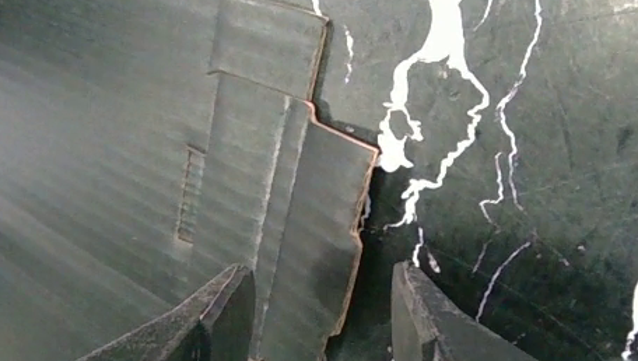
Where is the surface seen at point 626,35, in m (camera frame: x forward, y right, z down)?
(0.115, 0.060, -0.028)

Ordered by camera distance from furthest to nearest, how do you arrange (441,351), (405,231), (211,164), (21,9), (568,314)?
(21,9) > (211,164) > (405,231) > (568,314) > (441,351)

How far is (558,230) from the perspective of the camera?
0.128 metres

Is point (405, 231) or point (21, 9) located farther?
point (21, 9)

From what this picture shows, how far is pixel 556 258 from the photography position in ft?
0.424

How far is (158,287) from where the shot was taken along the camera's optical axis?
0.206 metres

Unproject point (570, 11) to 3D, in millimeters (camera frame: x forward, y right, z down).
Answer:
(121, 51, -34)

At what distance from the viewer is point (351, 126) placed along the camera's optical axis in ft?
0.505

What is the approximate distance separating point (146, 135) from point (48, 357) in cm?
11.8

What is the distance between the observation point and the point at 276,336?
0.589ft

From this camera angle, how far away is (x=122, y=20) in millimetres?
196

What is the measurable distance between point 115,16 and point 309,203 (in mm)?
91

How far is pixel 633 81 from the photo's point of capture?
4.56 inches

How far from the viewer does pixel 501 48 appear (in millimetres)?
130

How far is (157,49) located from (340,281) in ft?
0.297

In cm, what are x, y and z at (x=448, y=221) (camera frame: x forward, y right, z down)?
(14.3, 3.1, 1.0)

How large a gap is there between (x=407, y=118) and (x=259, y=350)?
0.087m

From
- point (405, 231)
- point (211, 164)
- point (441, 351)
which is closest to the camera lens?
point (441, 351)

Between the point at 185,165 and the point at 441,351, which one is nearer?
the point at 441,351

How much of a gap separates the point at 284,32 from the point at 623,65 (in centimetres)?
8.3

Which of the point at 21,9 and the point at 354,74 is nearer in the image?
the point at 354,74

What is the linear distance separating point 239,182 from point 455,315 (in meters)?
0.090

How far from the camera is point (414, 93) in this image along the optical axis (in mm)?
143
